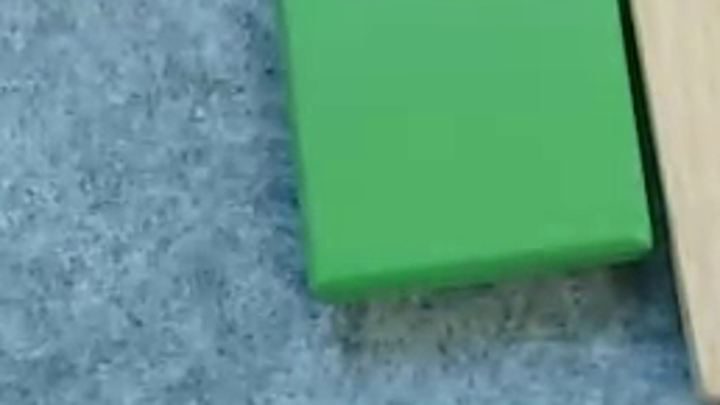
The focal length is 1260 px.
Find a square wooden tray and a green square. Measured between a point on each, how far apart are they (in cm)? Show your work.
Square wooden tray: at (704, 188), depth ≈ 12.1 cm
Green square: at (467, 101), depth ≈ 12.3 cm
Gap in the image plane ≈ 2.4 cm
Depth gap = 12.3 - 12.1 = 0.2 cm
Total distance = sqrt(gap in the image plane^2 + depth gap^2) = sqrt(2.4^2 + 0.2^2) = 2.4 cm
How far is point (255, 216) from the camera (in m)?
0.135
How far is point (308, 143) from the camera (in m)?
0.125
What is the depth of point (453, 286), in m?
0.132
